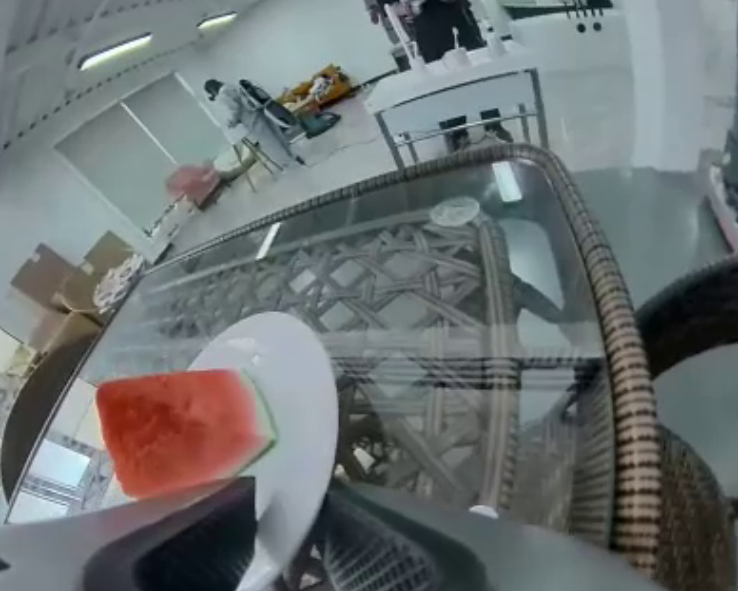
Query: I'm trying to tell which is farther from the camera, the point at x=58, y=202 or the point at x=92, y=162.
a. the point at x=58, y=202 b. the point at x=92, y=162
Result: b. the point at x=92, y=162
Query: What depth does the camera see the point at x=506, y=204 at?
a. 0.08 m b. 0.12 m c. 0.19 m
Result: c. 0.19 m
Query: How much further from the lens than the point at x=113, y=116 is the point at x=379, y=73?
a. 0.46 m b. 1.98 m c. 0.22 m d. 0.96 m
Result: b. 1.98 m
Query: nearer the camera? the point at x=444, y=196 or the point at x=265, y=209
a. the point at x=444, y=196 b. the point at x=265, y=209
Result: a. the point at x=444, y=196
